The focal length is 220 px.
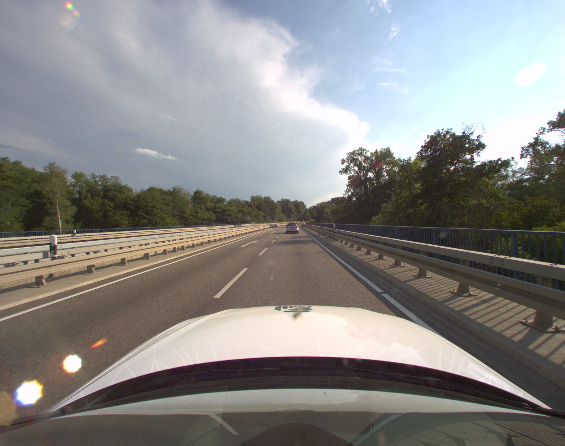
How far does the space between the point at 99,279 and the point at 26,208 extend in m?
83.7

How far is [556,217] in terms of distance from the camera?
69.6 ft

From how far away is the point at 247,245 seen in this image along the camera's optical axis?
14.8 m

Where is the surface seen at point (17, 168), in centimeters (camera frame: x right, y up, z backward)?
(-5908, 1196, -5238)

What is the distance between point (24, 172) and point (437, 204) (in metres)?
81.5

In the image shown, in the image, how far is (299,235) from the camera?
23.7m

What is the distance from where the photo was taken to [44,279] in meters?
5.75

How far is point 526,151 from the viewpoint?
5572cm

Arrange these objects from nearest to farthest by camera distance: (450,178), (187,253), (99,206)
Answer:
(187,253)
(450,178)
(99,206)

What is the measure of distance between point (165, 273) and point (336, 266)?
17.9 ft

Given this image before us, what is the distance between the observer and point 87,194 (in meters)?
75.9

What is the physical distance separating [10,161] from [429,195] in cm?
8320

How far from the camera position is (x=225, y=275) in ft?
21.6

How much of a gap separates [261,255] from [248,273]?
142 inches

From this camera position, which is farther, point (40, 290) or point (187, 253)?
point (187, 253)

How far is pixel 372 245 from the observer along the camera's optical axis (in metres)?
8.25

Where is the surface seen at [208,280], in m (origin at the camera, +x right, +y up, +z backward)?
(-1.96, -1.51, -6.09)

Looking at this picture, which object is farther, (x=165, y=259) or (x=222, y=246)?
(x=222, y=246)

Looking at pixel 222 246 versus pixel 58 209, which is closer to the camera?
pixel 222 246

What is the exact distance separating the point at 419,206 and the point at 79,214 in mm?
91440

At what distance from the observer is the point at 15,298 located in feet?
15.8

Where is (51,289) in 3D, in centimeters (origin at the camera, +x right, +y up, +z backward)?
(-533, -152, -541)

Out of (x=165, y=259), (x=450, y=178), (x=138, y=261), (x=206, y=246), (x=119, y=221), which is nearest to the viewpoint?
(x=138, y=261)
